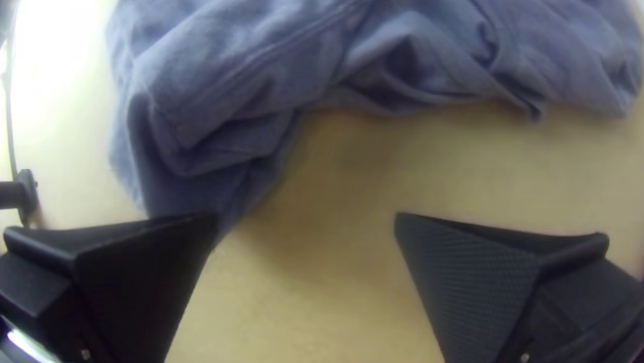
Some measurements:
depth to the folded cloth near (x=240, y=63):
11cm
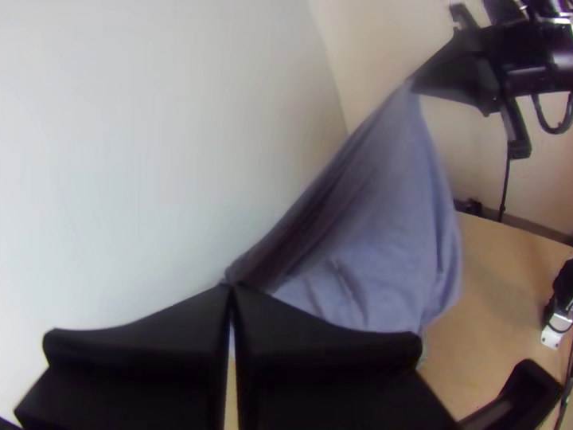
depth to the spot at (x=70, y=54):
27cm
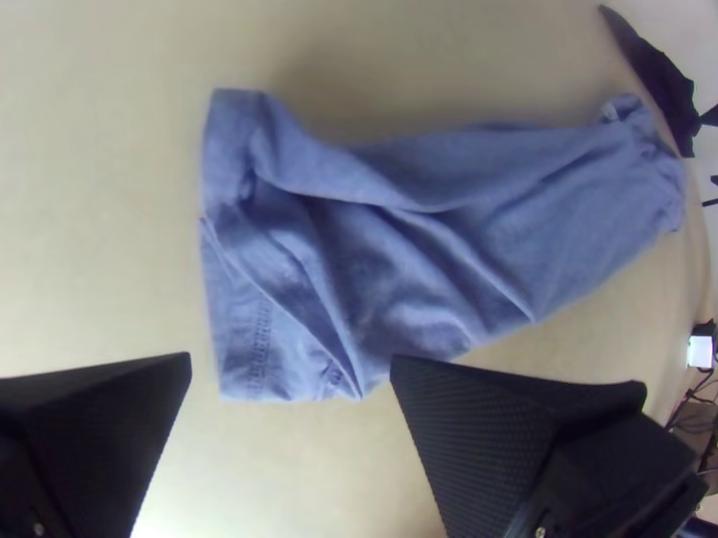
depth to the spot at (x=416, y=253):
18cm
